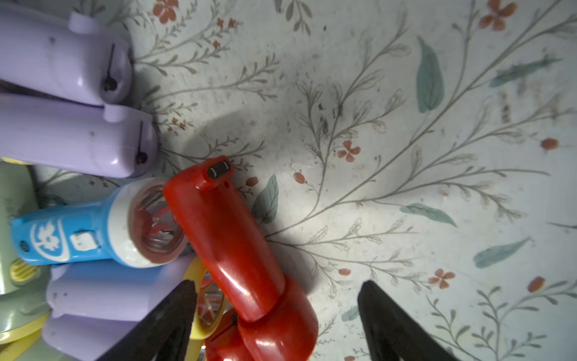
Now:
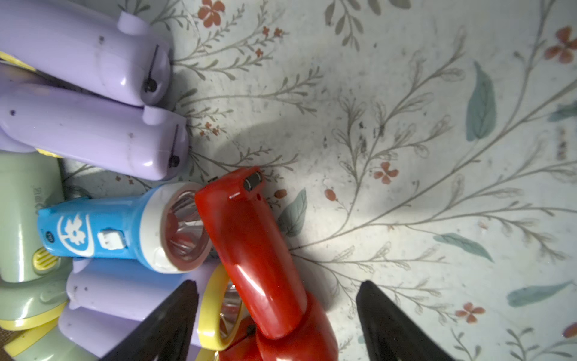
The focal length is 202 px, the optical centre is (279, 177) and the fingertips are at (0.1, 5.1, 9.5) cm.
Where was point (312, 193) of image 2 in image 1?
[282, 178]
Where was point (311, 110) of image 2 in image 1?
[272, 97]
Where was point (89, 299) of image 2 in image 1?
[69, 304]
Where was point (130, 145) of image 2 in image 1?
[92, 143]
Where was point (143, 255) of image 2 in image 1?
[114, 252]
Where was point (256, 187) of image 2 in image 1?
[223, 175]
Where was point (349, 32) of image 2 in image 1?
[299, 17]
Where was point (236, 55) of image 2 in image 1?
[195, 48]
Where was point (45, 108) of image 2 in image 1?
[6, 115]
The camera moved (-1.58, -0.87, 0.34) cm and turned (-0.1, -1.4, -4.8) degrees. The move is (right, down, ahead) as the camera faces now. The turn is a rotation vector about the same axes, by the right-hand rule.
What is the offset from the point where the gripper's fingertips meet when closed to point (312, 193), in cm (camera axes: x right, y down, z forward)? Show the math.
Same point in image 1: (282, 178)
Lens distortion: small
With the camera's turn undone = (282, 178) rotated by (0.1, 1.4, 4.8) degrees = (287, 178)
Parallax in x = 287 - 312 = -25 px
Pixels from centre = 287 - 279 = 8 px
Depth = (focal length * move right - pixels from centre * move ahead) / parallax = (202 * (-1.58) - 8 * 0.34) / (-25) = (-319.16 - 2.72) / (-25) = -321.88 / (-25) = 12.9 cm
Right of the camera = (x - centre x) * depth / focal length = (312 - 279) * 12.9 / 202 = 2.1 cm
Down from the camera = (y - centre y) * depth / focal length = (193 - 177) * 12.9 / 202 = 1.0 cm
Offset = (right, down, depth) - fingertips = (2.1, 1.0, 12.9) - (0.1, 5.1, 9.5) = (2.0, -4.1, 3.4) cm
Would closing now pinch that exact spot? no
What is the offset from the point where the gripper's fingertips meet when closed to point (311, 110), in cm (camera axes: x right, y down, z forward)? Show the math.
Same point in image 1: (272, 97)
Lens distortion: small
With the camera's turn undone = (272, 97) rotated by (0.1, 1.4, 4.8) degrees = (284, 97)
Parallax in x = 284 - 311 = -27 px
Pixels from centre = 284 - 279 = 5 px
Depth = (focal length * move right - pixels from centre * move ahead) / parallax = (202 * (-1.58) - 5 * 0.34) / (-27) = (-319.16 - 1.7) / (-27) = -320.86 / (-27) = 11.9 cm
Right of the camera ≈ 1.9 cm
Down from the camera ≈ -3.6 cm
Offset = (right, down, depth) - fingertips = (1.9, -3.6, 11.9) - (0.1, 5.1, 9.5) = (1.8, -8.7, 2.4) cm
Would closing now pinch that exact spot? no
